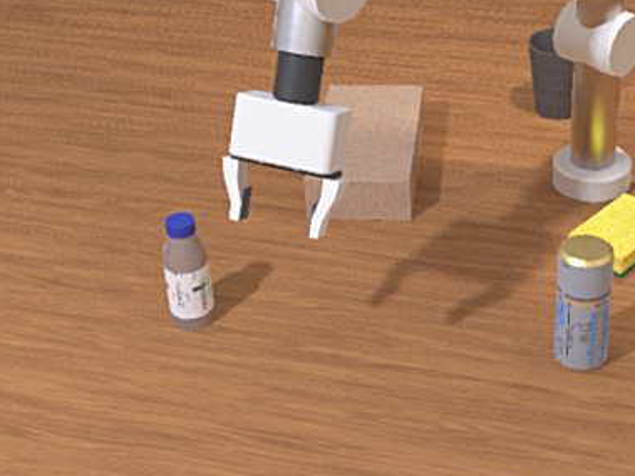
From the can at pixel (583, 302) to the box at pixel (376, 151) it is 0.41 m.
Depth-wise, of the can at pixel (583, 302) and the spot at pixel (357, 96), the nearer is the can at pixel (583, 302).
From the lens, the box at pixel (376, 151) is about 1.54 m away.
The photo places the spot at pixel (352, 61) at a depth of 1.87 m.
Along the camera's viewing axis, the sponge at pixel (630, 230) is 1.42 m out.
